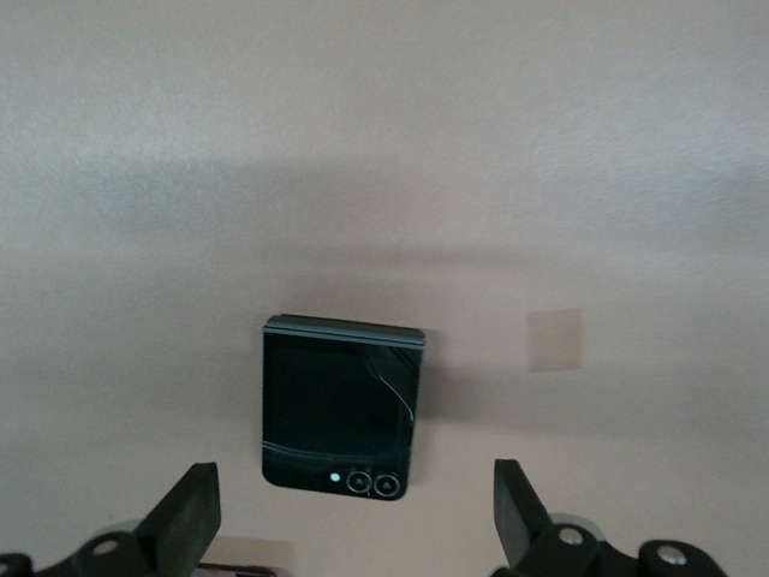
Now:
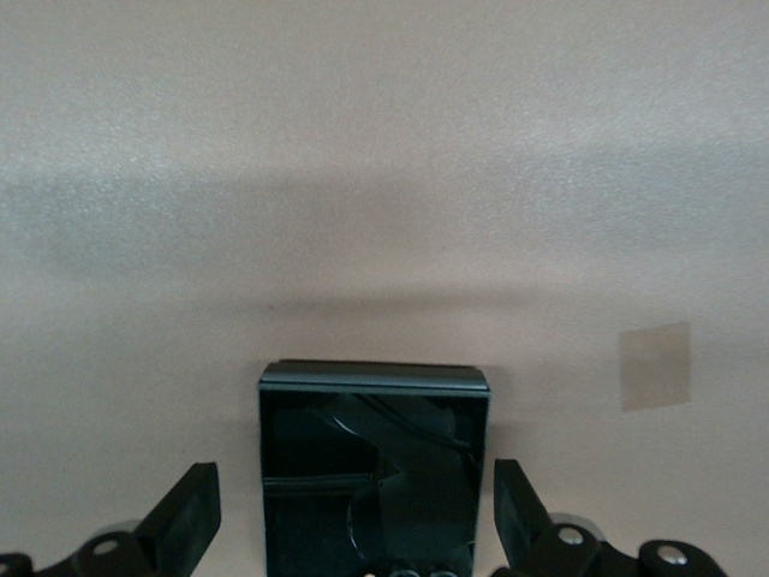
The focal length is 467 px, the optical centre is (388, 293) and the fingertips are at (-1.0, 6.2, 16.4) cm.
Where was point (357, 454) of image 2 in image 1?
[330, 383]
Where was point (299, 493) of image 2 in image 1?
[288, 411]
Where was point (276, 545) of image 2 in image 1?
[270, 448]
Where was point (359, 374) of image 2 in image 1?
[337, 327]
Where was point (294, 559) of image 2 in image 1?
[282, 458]
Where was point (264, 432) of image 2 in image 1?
[266, 362]
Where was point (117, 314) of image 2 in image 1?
[170, 273]
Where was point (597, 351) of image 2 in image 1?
[511, 325]
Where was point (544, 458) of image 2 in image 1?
[470, 403]
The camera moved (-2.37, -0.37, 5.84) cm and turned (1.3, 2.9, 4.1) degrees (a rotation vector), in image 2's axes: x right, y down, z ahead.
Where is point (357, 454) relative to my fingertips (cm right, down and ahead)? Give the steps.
Match in image 1: (330, 383)
Lens distortion: small
Corrected for the turn = (330, 383) rotated by (-1.3, -2.9, -4.1) degrees = (313, 400)
Shift in y = 400 - 454 = -54 px
Pixels from centre = 400 - 293 = 107 px
Depth = (focal length * move down - pixels from centre * move ahead) / shift = (467 * (-0.37) - 107 * 5.84) / (-54) = (-172.79 - 624.88) / (-54) = -797.67 / (-54) = 14.8 cm
Right of the camera = (x - centre x) * depth / focal length = (357 - 388) * 14.8 / 467 = -1.0 cm
Down from the camera = (y - centre y) * depth / focal length = (454 - 293) * 14.8 / 467 = 5.1 cm
Offset = (right, down, depth) - fingertips = (-1.0, 5.1, 14.8) - (-1.0, 6.2, 16.4) = (0.0, -1.1, -1.6) cm
Would the fingertips close on that exact spot? maybe
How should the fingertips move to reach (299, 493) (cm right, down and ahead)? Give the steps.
Match in image 1: (288, 411)
Lens distortion: small
Corrected for the turn = (288, 411) rotated by (-1.3, -2.9, -4.1) degrees = (272, 432)
Shift in y = 432 - 493 = -61 px
Pixels from centre = 432 - 293 = 139 px
Depth = (focal length * move down - pixels from centre * move ahead) / shift = (467 * (-0.37) - 139 * 5.84) / (-61) = (-172.79 - 811.76) / (-61) = -984.55 / (-61) = 16.1 cm
Right of the camera = (x - centre x) * depth / focal length = (299 - 388) * 16.1 / 467 = -3.1 cm
Down from the camera = (y - centre y) * depth / focal length = (493 - 293) * 16.1 / 467 = 6.9 cm
Offset = (right, down, depth) - fingertips = (-3.1, 6.9, 16.1) - (-1.0, 6.2, 16.4) = (-2.1, 0.7, -0.3) cm
Would the fingertips close on that exact spot? maybe
